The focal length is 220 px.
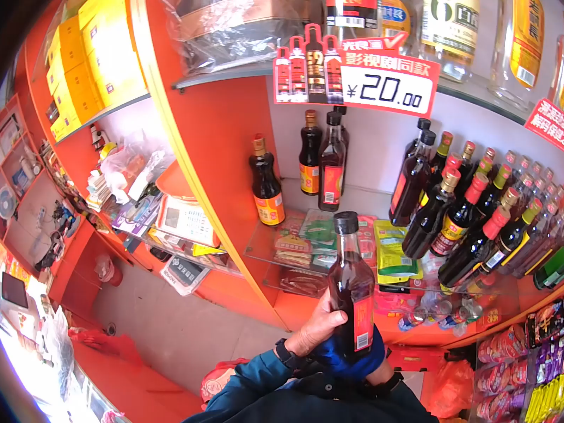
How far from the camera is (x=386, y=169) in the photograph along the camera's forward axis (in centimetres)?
54.4

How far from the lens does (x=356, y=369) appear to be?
315 mm

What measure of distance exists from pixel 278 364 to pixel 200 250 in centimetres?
43.6

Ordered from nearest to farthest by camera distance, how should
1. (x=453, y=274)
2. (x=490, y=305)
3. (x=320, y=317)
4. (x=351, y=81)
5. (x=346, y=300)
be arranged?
(x=351, y=81) < (x=346, y=300) < (x=320, y=317) < (x=453, y=274) < (x=490, y=305)

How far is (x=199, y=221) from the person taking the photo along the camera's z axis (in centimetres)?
52.9

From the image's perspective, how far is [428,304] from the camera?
0.597 meters

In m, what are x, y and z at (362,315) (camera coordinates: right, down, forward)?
(0.111, 0.150, 0.267)

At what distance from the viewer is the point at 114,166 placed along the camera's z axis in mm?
678

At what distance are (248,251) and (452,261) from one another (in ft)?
1.562

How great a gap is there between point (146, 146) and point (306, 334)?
2.864 feet

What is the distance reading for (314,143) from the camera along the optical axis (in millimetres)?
508

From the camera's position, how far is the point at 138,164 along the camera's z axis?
76.3cm

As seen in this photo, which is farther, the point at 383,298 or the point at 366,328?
the point at 383,298

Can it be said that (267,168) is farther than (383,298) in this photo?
No

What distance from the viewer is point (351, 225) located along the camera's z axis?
254 mm

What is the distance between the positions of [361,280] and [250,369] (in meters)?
0.272

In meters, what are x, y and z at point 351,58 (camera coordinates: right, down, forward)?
(0.055, -0.132, 0.144)

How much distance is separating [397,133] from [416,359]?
111.3cm

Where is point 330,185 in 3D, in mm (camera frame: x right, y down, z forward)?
(112, -61, 495)

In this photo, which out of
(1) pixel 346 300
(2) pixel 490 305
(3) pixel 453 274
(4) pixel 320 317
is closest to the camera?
(1) pixel 346 300

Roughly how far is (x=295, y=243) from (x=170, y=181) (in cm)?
42.4

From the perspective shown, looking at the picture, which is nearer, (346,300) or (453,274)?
(346,300)

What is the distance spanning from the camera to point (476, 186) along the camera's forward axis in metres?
0.275
